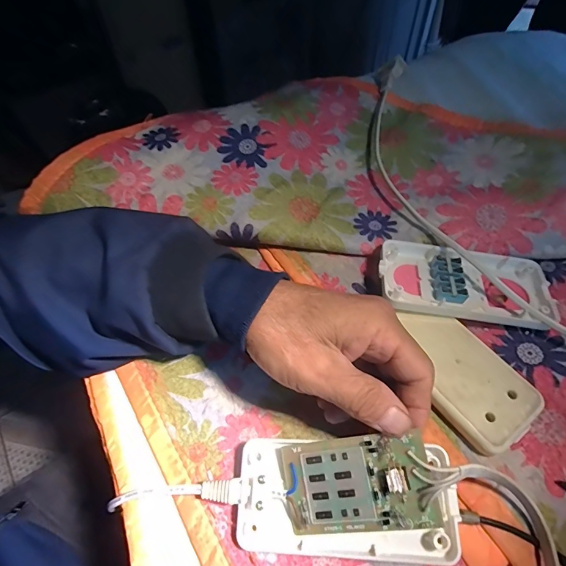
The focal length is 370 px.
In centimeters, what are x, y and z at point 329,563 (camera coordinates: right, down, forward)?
(2.7, 16.6, 22.1)

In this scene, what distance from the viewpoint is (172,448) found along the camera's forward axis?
25.3cm

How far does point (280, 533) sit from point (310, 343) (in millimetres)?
119

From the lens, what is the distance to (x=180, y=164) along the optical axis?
32.9 cm

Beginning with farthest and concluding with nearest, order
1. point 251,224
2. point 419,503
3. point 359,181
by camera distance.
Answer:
point 359,181 → point 251,224 → point 419,503

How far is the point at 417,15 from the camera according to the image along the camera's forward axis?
153.3cm

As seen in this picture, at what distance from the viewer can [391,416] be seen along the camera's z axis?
8.11 inches

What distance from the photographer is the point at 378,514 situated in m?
0.21

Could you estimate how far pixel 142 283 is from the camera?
223 millimetres

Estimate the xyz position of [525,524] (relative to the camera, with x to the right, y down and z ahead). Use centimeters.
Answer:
(14.2, 14.1, 21.8)

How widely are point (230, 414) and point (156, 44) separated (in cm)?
132.7

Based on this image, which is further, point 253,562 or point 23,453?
point 23,453

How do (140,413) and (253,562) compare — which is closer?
(253,562)

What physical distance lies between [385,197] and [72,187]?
0.873ft

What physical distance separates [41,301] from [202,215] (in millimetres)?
131

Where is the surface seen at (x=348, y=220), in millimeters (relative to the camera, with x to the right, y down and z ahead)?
(56, -54, 319)

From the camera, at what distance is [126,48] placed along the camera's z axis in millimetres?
1153

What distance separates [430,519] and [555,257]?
22.2cm

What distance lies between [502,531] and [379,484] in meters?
0.08

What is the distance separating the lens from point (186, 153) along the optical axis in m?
0.34

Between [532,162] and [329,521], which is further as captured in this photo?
[532,162]

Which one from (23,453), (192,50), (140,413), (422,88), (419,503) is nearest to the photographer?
(419,503)

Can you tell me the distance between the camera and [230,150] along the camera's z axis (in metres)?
0.34
